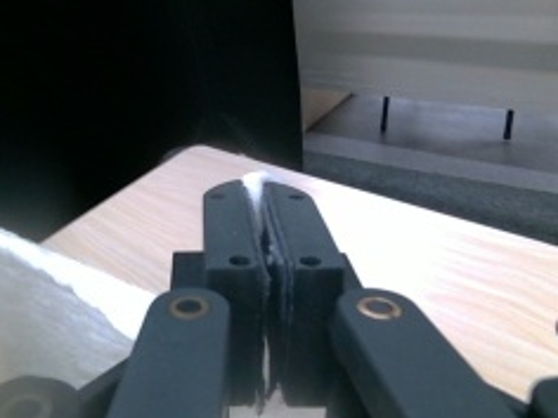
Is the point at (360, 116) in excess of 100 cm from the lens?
yes
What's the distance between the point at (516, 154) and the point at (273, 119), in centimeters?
about 77.9 cm
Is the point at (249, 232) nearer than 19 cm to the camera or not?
yes
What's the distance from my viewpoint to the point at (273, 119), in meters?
about 1.467 m
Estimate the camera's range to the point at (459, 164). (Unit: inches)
about 67.3 in
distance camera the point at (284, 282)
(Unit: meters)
about 0.081 m
